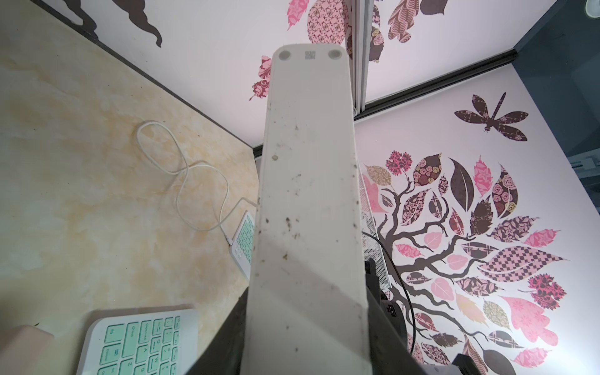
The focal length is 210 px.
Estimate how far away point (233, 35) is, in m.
0.410
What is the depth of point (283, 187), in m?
0.087
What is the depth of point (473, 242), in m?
0.653
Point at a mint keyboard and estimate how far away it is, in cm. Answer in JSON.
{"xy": [140, 350], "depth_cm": 24.6}
